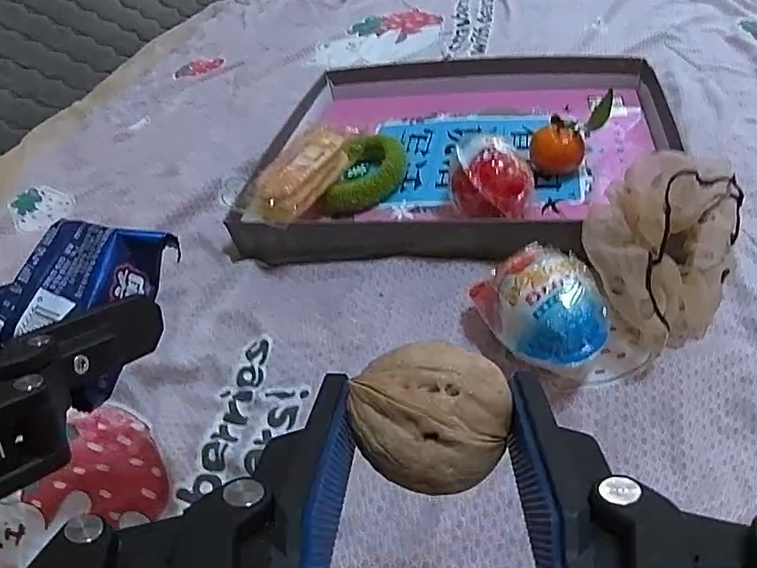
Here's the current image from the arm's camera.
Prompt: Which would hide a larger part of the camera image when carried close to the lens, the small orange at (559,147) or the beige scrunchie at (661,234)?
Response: The beige scrunchie.

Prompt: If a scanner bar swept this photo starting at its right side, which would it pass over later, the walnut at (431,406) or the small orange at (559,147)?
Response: The walnut.

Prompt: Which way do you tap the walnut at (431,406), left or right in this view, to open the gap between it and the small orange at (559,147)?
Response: Left.

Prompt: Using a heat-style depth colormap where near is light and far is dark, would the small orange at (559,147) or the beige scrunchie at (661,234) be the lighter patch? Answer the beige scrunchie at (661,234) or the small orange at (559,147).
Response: The beige scrunchie.

